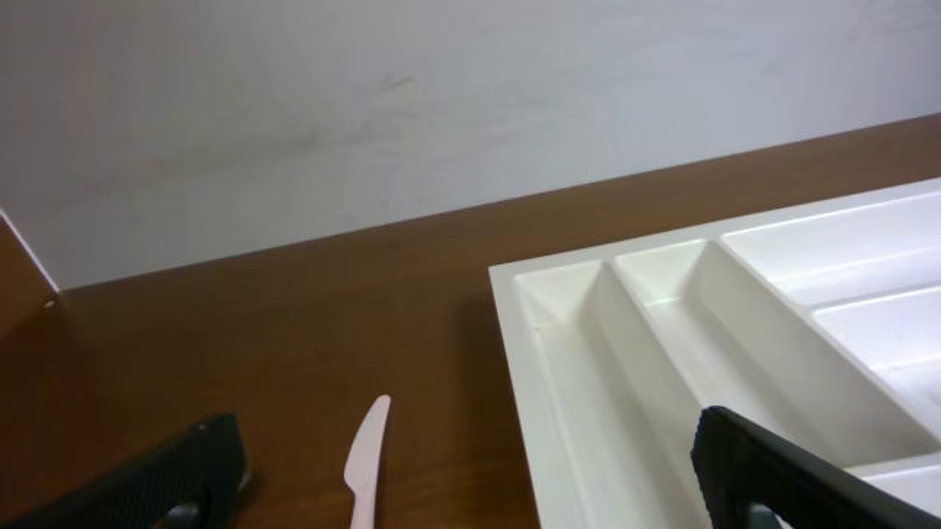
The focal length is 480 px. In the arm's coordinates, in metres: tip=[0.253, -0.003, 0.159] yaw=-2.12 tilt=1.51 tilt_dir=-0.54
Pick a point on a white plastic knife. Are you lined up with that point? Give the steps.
White plastic knife: pixel (360, 475)
Going straight down, the gripper lands: below the picture
Gap right in the picture ≈ -0.100 m
Gap up in the picture ≈ 0.127 m
Picture right, in the arm's axes = (cos(yaw), sin(yaw)) = (cos(-2.12), sin(-2.12)) = (-0.522, -0.853)
Picture up, in the arm's axes = (-sin(yaw), cos(yaw)) = (0.853, -0.522)
Move = gap right × picture right + gap up × picture up = -0.100 × (-0.522, -0.853) + 0.127 × (0.853, -0.522) = (0.161, 0.019) m
Goal = tip + move = (0.253, -0.003) + (0.161, 0.019) = (0.414, 0.016) m
Length of the move = √(0.161² + 0.019²) = 0.162 m
Lined up (within 0.02 m)? 0.162 ≥ 0.02, so no
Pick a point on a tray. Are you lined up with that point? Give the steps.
Tray: pixel (762, 313)
Going straight down, the gripper lands: below the picture
Gap right in the picture ≈ 0.170 m
Gap up in the picture ≈ 0.190 m
Picture right, in the arm's axes = (cos(yaw), sin(yaw)) = (cos(-2.12), sin(-2.12)) = (-0.522, -0.853)
Picture up, in the arm's axes = (-sin(yaw), cos(yaw)) = (0.853, -0.522)
Move = gap right × picture right + gap up × picture up = 0.170 × (-0.522, -0.853) + 0.190 × (0.853, -0.522) = (0.073, -0.244) m
Goal = tip + move = (0.253, -0.003) + (0.073, -0.244) = (0.326, -0.247) m
Length of the move = √(0.073² + (-0.244)²) = 0.255 m
Lined up (within 0.02 m)? 0.255 ≥ 0.02, so no
